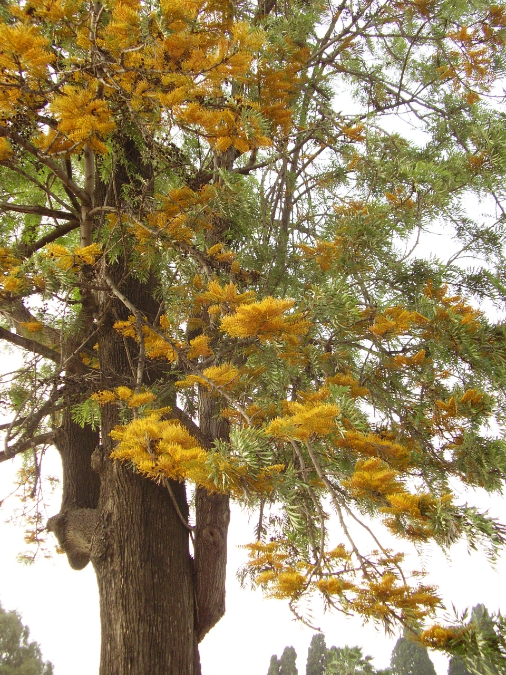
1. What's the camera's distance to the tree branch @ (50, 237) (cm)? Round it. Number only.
470
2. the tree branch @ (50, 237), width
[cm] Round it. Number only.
6
